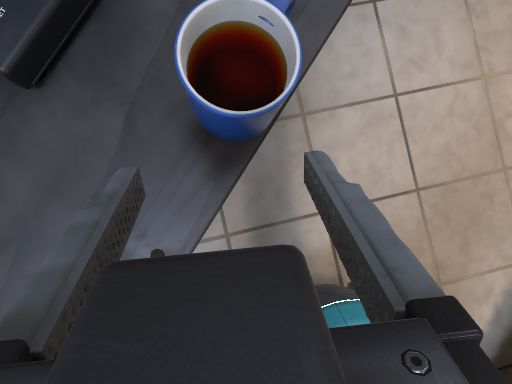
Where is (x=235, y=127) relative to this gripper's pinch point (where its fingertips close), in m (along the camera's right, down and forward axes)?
(0.001, -0.037, 0.070)

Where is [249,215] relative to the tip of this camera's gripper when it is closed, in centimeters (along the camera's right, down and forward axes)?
(-0.4, 8.0, 83.3)

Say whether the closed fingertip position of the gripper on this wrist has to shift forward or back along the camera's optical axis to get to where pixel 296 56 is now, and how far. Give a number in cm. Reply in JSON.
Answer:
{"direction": "forward", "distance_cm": 4.3}

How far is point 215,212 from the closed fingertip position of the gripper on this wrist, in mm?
135

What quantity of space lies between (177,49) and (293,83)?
0.074m

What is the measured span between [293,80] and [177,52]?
0.241 ft

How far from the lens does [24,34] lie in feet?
0.800

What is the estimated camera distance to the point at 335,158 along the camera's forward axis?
103.2 centimetres

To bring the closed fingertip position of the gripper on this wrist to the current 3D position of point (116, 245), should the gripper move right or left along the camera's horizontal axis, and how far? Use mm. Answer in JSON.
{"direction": "left", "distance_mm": 35}

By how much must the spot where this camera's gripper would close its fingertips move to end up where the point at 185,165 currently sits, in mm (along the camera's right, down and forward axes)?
(-47, -15, 128)

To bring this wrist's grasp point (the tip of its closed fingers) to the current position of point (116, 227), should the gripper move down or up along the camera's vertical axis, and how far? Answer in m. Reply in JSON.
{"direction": "down", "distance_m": 0.023}

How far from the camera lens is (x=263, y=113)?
209 mm

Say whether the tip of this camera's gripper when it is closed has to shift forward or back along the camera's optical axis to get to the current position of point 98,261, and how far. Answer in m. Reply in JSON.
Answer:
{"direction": "back", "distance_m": 0.060}

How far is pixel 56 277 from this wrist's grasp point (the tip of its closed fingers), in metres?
0.091

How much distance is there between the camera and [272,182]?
1011 millimetres

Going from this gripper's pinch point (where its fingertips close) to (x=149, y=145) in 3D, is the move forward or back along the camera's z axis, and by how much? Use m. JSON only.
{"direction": "forward", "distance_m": 0.126}

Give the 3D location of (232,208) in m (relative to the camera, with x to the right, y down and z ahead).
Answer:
(-0.071, 0.050, 0.997)

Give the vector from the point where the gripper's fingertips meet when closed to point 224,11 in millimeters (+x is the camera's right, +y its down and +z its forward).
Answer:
(-5, -111, 53)

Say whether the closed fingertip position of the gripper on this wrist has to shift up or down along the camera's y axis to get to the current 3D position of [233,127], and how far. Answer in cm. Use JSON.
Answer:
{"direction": "up", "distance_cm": 3.7}

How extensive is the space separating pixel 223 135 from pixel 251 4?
0.100m
